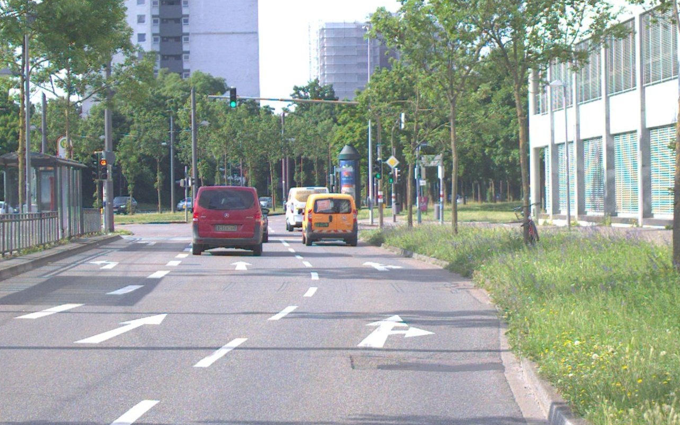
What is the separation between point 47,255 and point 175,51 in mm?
23161

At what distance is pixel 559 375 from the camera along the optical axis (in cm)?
1419

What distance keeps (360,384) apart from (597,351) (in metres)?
2.10

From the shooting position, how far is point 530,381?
15.6m

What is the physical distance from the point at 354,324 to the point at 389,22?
95.9 feet

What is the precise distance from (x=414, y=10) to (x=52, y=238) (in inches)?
470

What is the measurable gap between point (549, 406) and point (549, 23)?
2339cm

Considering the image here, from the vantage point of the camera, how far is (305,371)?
16.3m

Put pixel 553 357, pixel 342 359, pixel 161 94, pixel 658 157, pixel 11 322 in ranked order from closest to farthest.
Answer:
pixel 553 357
pixel 342 359
pixel 11 322
pixel 658 157
pixel 161 94

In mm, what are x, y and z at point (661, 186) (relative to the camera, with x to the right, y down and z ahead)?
(9874, -796, 56301)

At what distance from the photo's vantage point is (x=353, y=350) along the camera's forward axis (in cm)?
1822

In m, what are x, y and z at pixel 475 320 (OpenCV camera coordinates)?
(1.69, 1.34, 22.67)

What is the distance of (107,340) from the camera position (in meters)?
19.2

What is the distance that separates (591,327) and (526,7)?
69.5 feet

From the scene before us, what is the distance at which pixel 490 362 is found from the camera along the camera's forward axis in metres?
17.3

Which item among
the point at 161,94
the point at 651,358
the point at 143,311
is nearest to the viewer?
the point at 651,358

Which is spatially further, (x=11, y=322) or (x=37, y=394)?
(x=11, y=322)

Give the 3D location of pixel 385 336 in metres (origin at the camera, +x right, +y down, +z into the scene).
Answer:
(0.50, 1.35, 19.86)

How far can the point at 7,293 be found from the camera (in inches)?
1085

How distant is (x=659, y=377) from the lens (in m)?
12.6

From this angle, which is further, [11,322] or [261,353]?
[11,322]

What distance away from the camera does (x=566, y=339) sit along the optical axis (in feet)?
54.4
